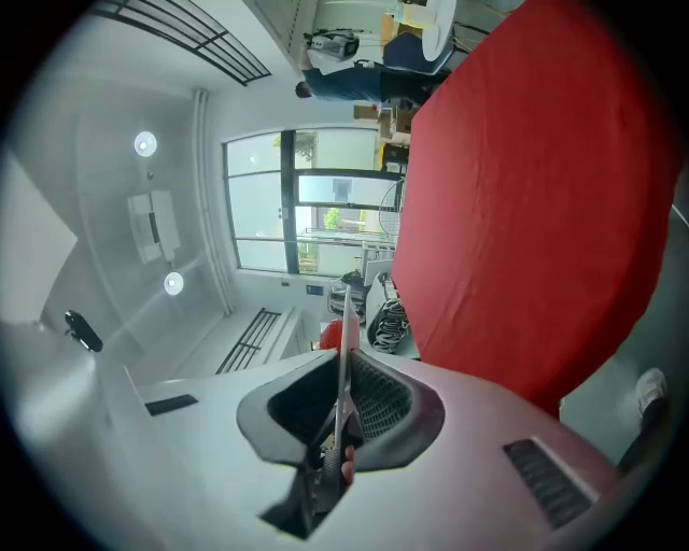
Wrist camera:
Camera distance of the point at 236,164? (Unit: meters) Round it.
Answer:
3.1
Judging from the image, how far is the point at 209,359 from the point at 289,300? (Unit: meters) Round it.
Answer:
2.5
Which is nearest the camera out of the point at 289,300 and the point at 359,274?
Answer:
point at 359,274
Give me the depth of the point at 241,151. (Unit: meters) Round it.
Answer:
2.9
the depth at the point at 235,305? (Unit: meters) Round it.
Answer:
4.4
Quick one: depth of the point at 301,210? (Unit: meters) Round it.
Answer:
3.6
At what distance from the camera does the point at 209,359 appear? (Unit: meters) Round it.
Answer:
2.8
